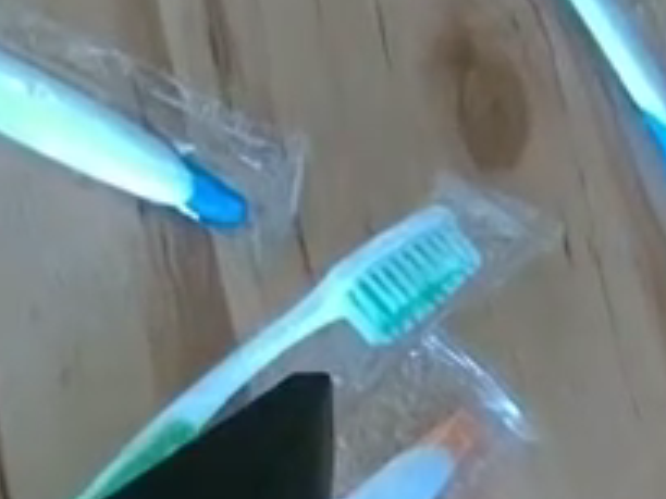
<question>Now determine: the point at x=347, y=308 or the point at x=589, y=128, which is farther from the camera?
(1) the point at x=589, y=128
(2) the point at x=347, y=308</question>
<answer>1</answer>
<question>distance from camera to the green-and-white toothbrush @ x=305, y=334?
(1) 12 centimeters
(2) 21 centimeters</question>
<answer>2</answer>
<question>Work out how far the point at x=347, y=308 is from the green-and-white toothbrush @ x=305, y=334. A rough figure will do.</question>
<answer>1 centimeter</answer>
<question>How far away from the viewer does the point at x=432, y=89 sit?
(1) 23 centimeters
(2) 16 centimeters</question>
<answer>1</answer>
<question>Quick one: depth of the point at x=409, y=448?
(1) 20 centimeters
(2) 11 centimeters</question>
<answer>1</answer>
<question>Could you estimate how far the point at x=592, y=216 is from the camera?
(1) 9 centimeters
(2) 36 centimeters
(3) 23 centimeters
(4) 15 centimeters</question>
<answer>3</answer>
